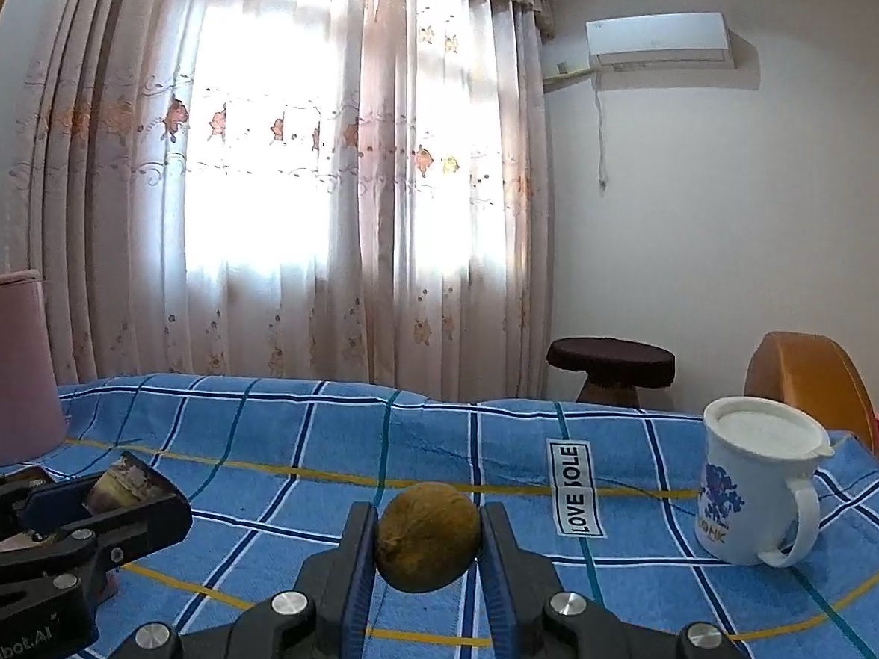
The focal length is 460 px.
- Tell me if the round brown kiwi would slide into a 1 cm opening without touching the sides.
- no
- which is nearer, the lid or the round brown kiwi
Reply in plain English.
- The round brown kiwi, it seems.
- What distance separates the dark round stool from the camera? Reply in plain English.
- 185.5 cm.
